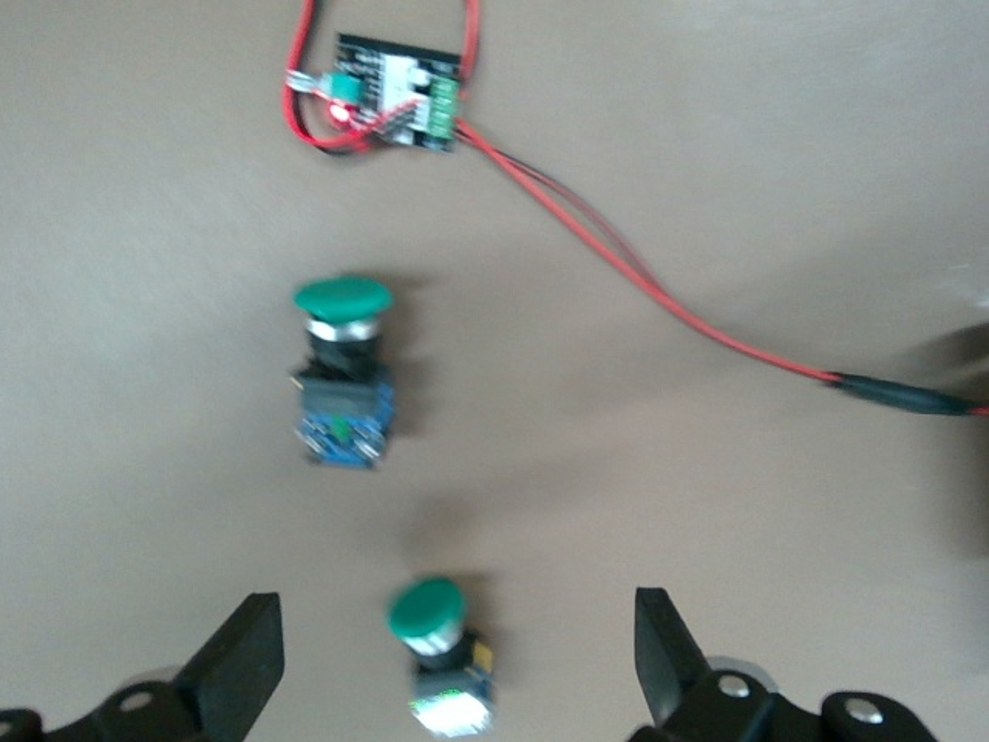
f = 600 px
Estimate depth: the green button at column 342, row 300.
A) 0.504 metres B) 0.114 metres C) 0.240 metres
C
Along whichever side is longest, how long is the green button at column 342, row 300?
A) 0.036 metres B) 0.056 metres
A
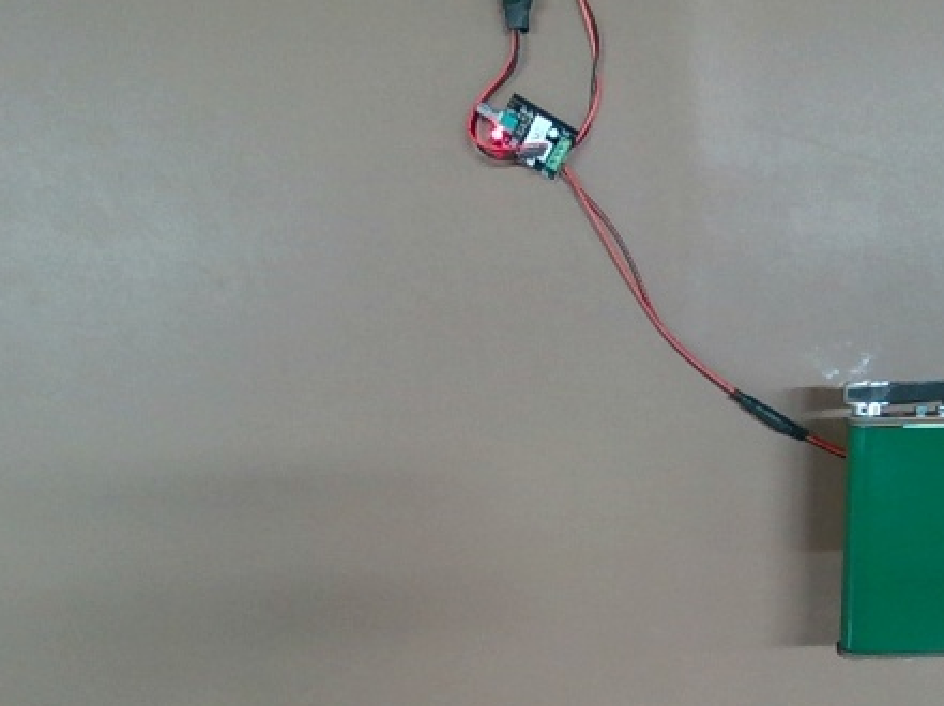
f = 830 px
Estimate depth: the small circuit board at column 538, row 140.
A) 0.536 metres B) 0.291 metres
A
Along whichever side is longest, how long is the small circuit board at column 538, row 140?
A) 0.082 metres B) 0.055 metres
B
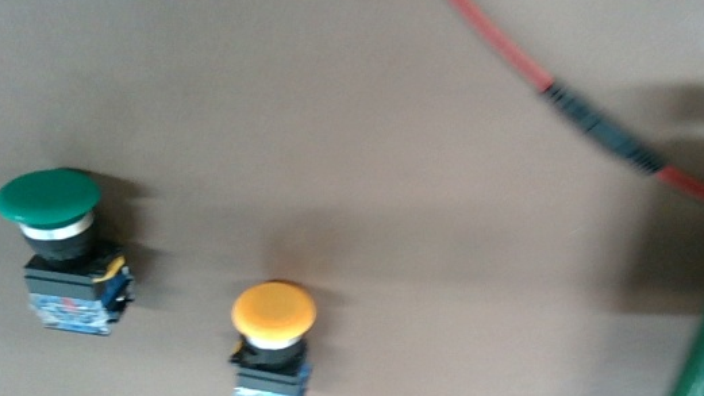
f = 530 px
Estimate depth: the yellow-orange button at column 273, row 312.
A) 0.257 metres B) 0.161 metres C) 0.100 metres
A
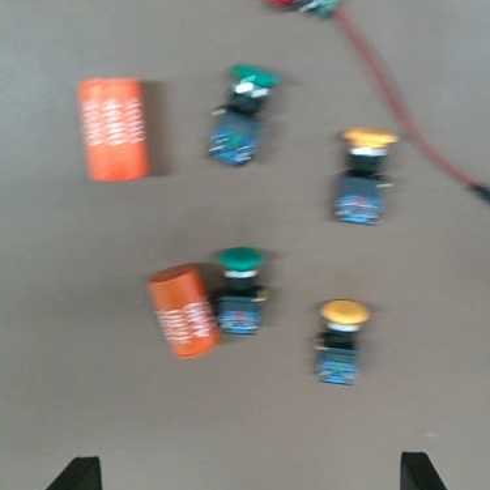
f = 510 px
Estimate depth: the orange cylinder at column 113, row 109.
A) 0.812 metres B) 0.205 metres C) 0.408 metres
C
